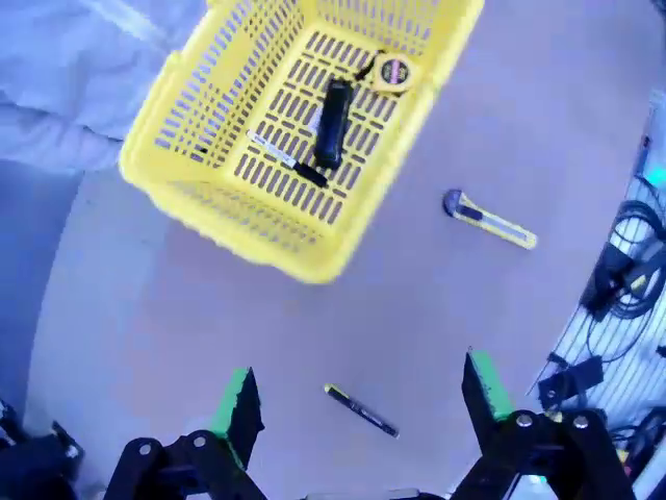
What's the distance from my viewpoint to pixel (x=186, y=68)? Use inches. Answer in JSON.
=> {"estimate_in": 13.4}
camera to the slim black-and-white marker seen at (x=292, y=160) distance pls
Use inches. Answer in JSON.
=> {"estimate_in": 19.6}
Any idea how far pixel (x=77, y=202) is from the slim black-and-white marker seen at (x=292, y=160)? Use inches. Answer in JSON.
=> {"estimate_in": 62.2}
Give me the direct distance from the basket seen at (x=245, y=223) to pixel (x=628, y=432). Use inches. Answer in JSON.
=> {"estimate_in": 34.3}
Depth of the basket seen at (x=245, y=223) from the viewer? Use inches. Answer in JSON.
=> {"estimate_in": 14.3}
Which of pixel (x=77, y=202) and the round yellow tape measure seen at (x=394, y=71) is the camera farther from? Answer in JSON.
=> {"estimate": "pixel (x=77, y=202)"}
